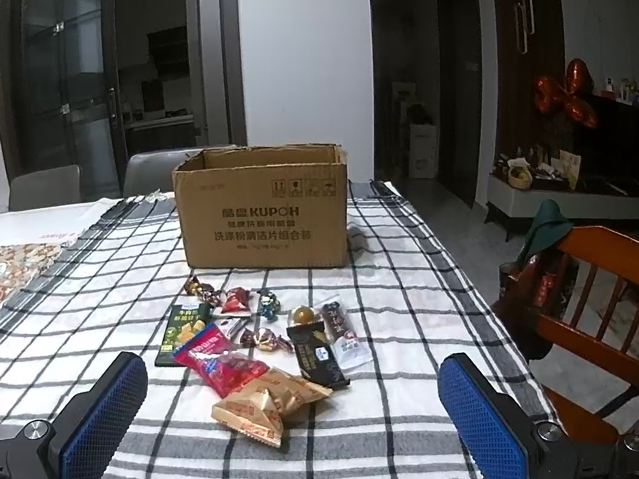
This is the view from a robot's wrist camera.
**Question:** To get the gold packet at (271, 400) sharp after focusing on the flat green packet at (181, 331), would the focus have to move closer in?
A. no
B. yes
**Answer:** B

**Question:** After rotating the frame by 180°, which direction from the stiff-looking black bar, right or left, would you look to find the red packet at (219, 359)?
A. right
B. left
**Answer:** A

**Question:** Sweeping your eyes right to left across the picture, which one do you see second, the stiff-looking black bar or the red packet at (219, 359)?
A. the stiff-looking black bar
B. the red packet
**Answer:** B

